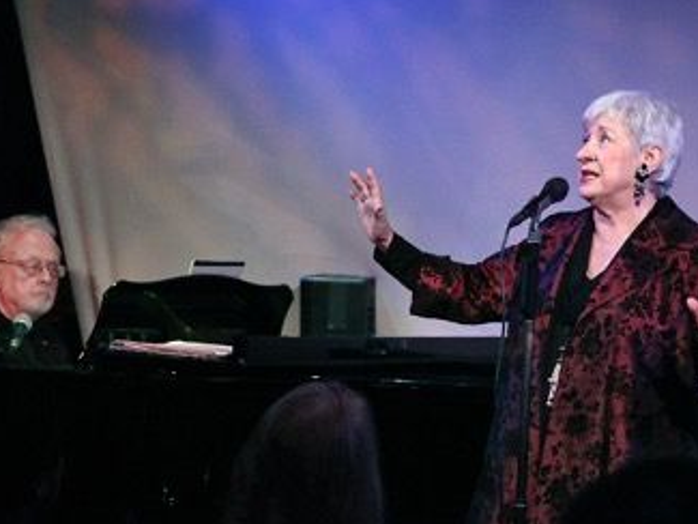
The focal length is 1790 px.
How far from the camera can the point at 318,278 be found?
602cm

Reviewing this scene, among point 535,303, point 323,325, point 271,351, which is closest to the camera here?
point 535,303

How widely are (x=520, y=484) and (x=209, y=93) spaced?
9.98ft

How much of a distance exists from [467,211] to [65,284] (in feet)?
6.04

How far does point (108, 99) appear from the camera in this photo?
6.86m

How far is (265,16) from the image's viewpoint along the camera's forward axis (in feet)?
21.3

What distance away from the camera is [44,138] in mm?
6973

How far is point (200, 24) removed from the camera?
21.8 feet

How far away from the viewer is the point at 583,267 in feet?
14.5

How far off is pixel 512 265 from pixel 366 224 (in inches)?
15.5

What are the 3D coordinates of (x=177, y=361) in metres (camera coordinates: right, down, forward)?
(-0.48, 0.28, 5.03)

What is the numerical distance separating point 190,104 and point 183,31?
0.89 feet

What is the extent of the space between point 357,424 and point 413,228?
340 cm

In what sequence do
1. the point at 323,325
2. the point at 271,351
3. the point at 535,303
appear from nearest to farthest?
the point at 535,303
the point at 271,351
the point at 323,325

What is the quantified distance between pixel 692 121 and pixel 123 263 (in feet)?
7.72

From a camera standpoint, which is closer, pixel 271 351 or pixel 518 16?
pixel 271 351

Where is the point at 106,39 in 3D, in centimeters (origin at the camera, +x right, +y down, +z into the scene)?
(-92, -84, 681)

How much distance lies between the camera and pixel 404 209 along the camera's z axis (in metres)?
6.33

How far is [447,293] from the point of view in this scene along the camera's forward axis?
15.2 ft

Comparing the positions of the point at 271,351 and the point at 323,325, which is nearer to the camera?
the point at 271,351

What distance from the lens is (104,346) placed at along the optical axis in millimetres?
5169

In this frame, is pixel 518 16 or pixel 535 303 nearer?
pixel 535 303

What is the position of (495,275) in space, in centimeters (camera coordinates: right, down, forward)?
(38, 4, 463)
